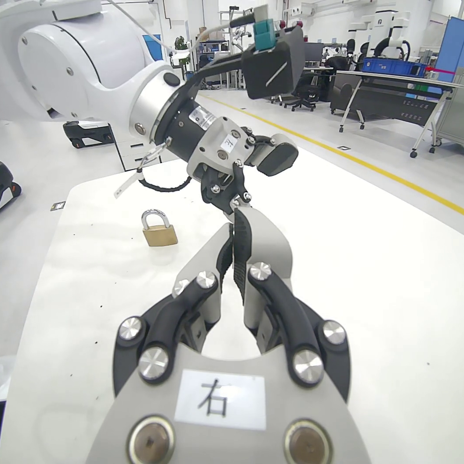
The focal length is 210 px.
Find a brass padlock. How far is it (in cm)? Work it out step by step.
Position in the image: (158, 236)
Endpoints: (143, 233), (170, 224)
Apparent span = √((170 - 143)² + (233 - 224)²) = 28 px
Physical span ≈ 4.2 cm
Distance from the camera = focal length × physical span / apparent span = 210 × 4.2 / 28 = 31.5 cm
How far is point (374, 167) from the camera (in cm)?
205.5
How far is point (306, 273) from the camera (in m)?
0.258
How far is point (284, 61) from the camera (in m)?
0.141
